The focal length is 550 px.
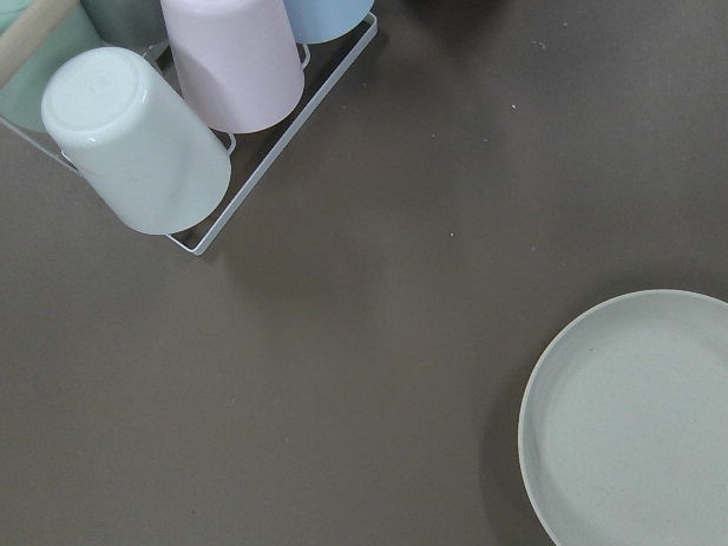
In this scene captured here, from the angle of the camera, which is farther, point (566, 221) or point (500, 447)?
point (566, 221)

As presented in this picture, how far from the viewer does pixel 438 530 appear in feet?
1.219

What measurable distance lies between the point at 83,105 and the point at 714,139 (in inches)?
16.65

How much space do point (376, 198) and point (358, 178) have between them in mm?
21

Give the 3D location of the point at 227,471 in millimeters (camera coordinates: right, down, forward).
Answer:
(-95, 138, 380)

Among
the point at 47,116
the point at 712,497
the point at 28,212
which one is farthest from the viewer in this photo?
the point at 28,212

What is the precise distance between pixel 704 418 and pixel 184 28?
0.405 meters

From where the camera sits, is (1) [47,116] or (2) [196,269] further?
(2) [196,269]

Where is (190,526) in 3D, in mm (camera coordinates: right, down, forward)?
(-119, 175, 375)

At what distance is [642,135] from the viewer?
0.413 meters

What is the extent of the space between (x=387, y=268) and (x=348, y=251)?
31 millimetres

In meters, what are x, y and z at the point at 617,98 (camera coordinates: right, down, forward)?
(0.192, -0.132, 0.418)

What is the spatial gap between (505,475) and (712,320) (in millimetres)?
175

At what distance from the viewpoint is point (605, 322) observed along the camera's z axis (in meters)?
0.375

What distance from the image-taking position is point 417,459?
1.244 feet

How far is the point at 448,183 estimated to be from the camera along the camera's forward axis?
0.410 m

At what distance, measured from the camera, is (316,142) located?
417 mm

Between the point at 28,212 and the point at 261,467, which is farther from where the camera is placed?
the point at 28,212

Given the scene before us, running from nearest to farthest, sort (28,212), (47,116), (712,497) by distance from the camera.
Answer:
(47,116) → (712,497) → (28,212)

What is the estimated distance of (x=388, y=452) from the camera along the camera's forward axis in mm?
380

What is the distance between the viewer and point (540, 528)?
37.1 cm

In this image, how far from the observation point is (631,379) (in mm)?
381

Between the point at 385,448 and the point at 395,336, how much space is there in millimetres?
78
